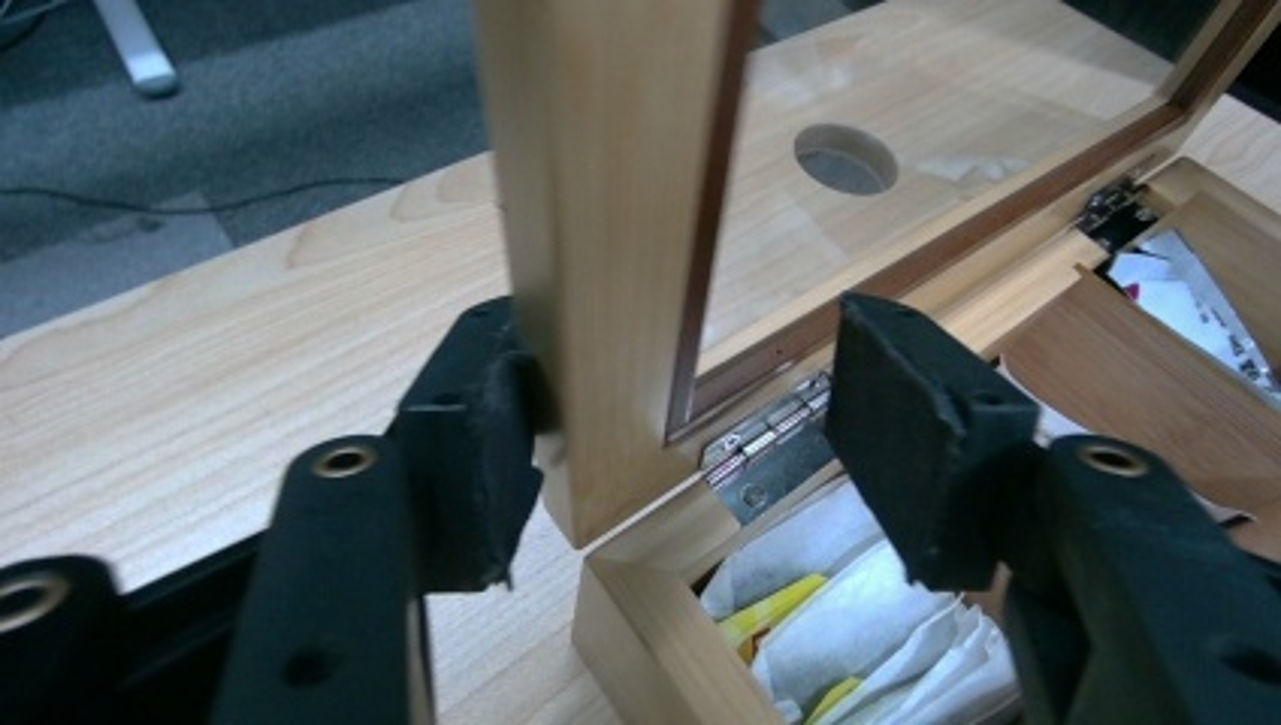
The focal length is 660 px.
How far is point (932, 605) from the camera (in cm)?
14.5
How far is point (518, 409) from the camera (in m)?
0.09
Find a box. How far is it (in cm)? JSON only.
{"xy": [959, 128], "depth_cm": 33.0}
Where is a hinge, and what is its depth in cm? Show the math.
Location: (771, 451)
Edges: (756, 413), (805, 478)
Span in the image = sqrt((805 - 756)^2 + (478 - 413)^2) = 81 px
Real span ≈ 1.6 cm
Distance = focal length * real span / span in the image = 660 * 1.6 / 81 = 13.0 cm
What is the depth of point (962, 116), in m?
0.34
